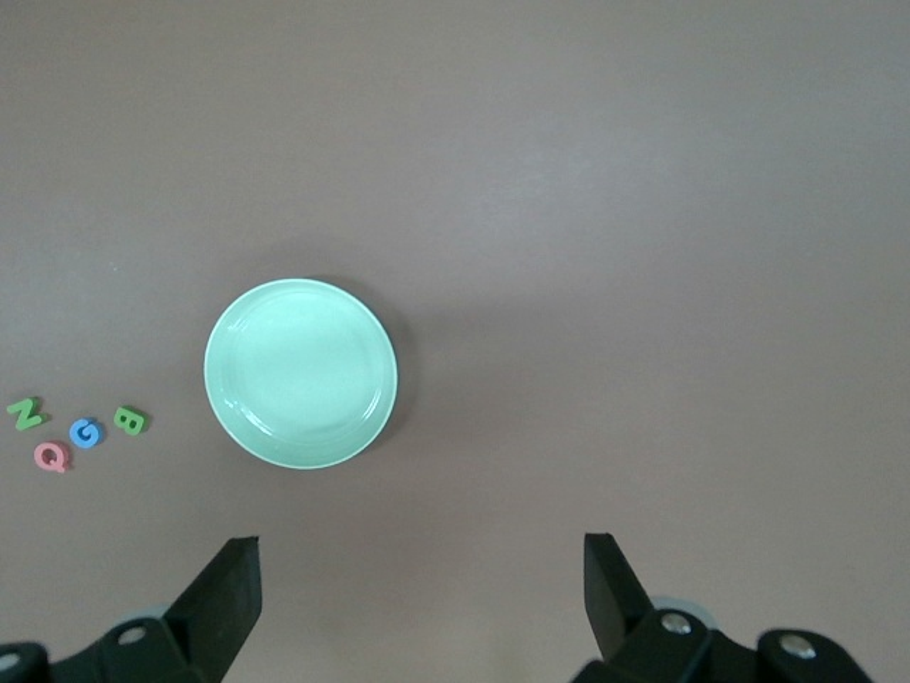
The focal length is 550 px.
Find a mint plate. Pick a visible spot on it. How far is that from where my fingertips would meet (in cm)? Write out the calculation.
Where the fingertips would meet: at (421, 544), depth: about 16.4 cm
Mint plate: at (302, 374), depth: about 58.1 cm
Ahead = object depth - fingertip depth = 58.1 - 16.4 = 41.7 cm
Right of the fingertips: about -15.4 cm
Down from the fingertips: about -2.7 cm
Straight-line distance = sqrt(ahead^2 + right^2 + down^2) = sqrt(41.7^2 + (-15.4)^2 + (-2.7)^2) = 44.5 cm
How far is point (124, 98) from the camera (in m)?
0.543
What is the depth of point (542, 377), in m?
0.579
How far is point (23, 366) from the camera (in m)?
0.591
